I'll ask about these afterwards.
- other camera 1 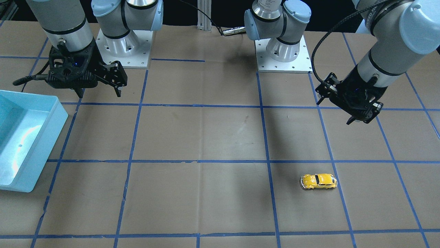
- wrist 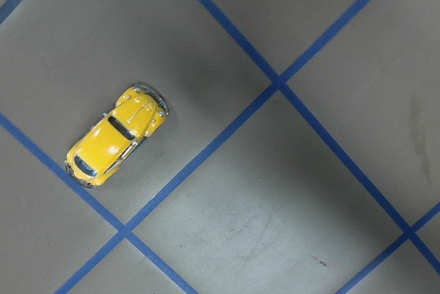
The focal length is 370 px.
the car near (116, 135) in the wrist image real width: 2 inches
